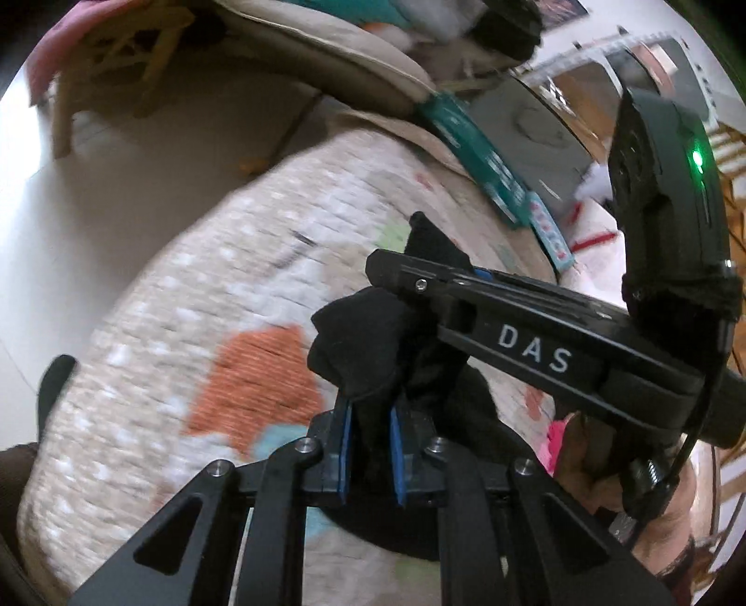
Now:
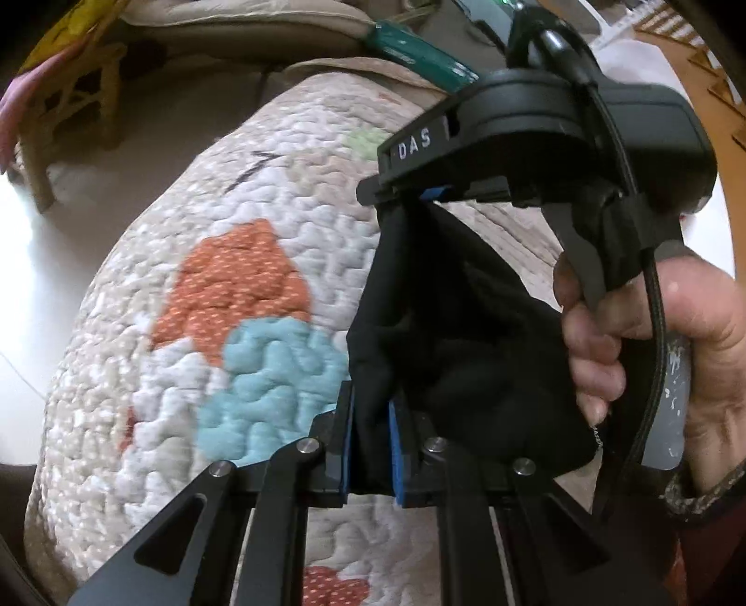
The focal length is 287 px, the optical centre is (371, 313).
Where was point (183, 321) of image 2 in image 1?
[218, 416]
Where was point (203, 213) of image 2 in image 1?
[240, 298]
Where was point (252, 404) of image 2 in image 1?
hidden
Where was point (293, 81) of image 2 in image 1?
[339, 126]
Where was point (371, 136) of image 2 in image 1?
[400, 232]
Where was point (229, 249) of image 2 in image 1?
[262, 351]
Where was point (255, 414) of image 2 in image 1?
hidden
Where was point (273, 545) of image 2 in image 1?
on the gripper
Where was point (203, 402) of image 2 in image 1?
hidden
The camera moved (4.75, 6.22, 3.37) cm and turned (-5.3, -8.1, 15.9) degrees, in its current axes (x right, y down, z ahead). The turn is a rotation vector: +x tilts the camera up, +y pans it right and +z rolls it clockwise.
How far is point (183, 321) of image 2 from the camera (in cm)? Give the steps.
In image 1: (218, 416)
Lens distortion: too large to triangulate
Estimated depth ~ 12.8 cm
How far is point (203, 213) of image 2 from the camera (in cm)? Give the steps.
In image 1: (240, 298)
Lens distortion: too large to triangulate
Estimated depth ~ 16.4 cm
